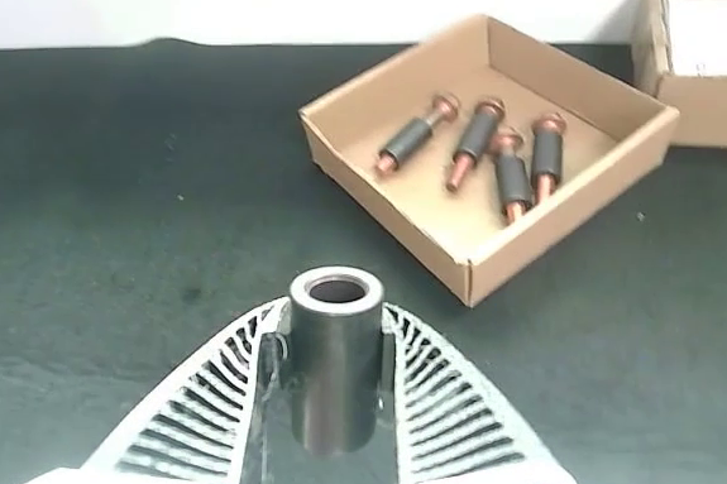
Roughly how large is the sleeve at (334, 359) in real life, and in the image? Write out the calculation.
True size ≈ 4.3 cm
Edge pixels: (332, 455), (337, 267)
Size in the image = √((337 - 332)² + (455 - 267)²) = 188 px
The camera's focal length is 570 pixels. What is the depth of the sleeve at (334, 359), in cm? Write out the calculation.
Depth = focal length × true size / size in the image = 570 × 4.3 / 188 = 13.0 cm
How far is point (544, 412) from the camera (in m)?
0.262
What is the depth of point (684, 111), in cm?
32.3
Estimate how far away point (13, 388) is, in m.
0.310
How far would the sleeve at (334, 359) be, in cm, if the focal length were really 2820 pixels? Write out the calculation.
Depth = focal length × true size / size in the image = 2820 × 4.3 / 188 = 64.5 cm
